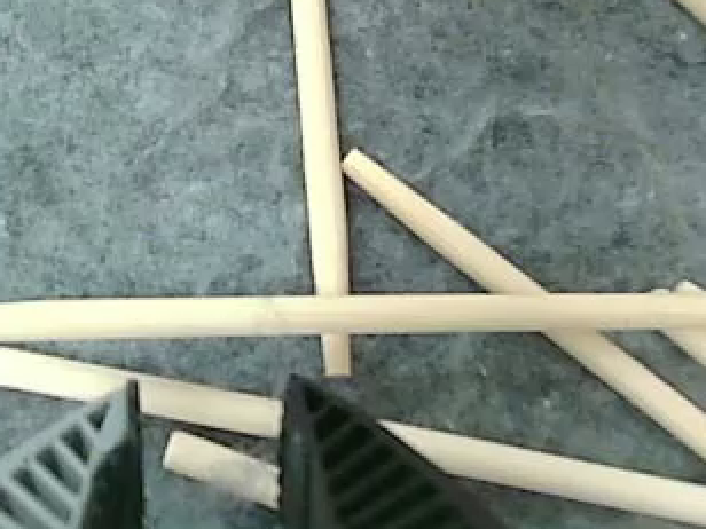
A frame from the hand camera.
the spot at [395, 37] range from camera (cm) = 17.4
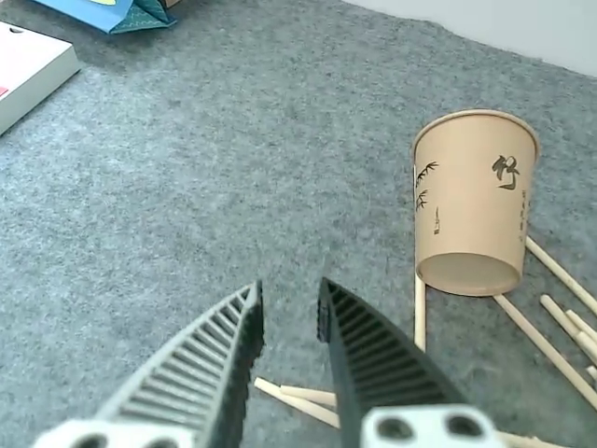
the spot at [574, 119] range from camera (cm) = 35.3
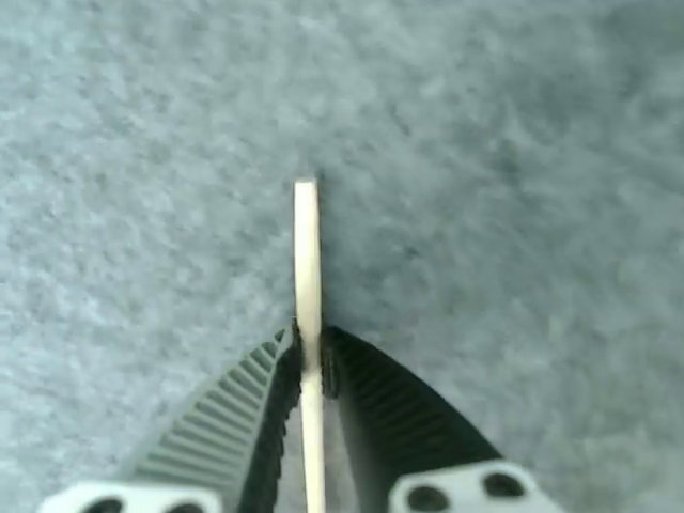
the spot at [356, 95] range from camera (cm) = 9.4
